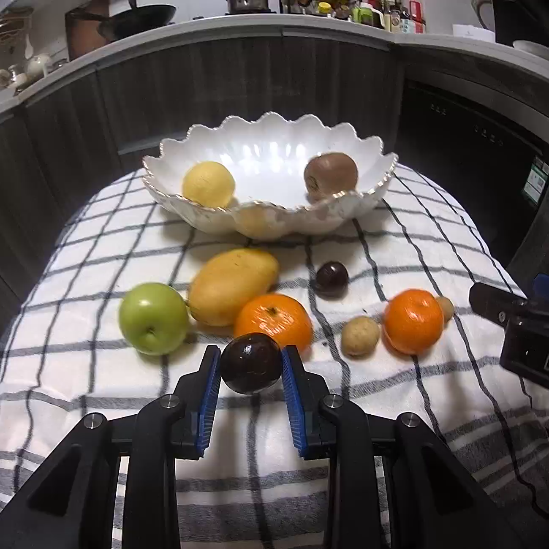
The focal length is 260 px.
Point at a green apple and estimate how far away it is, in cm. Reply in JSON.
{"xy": [153, 324], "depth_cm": 14.9}
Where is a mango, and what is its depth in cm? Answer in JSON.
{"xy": [233, 292], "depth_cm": 16.6}
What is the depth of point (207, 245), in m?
0.247
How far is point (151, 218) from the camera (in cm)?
29.0
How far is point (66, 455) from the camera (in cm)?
4.4
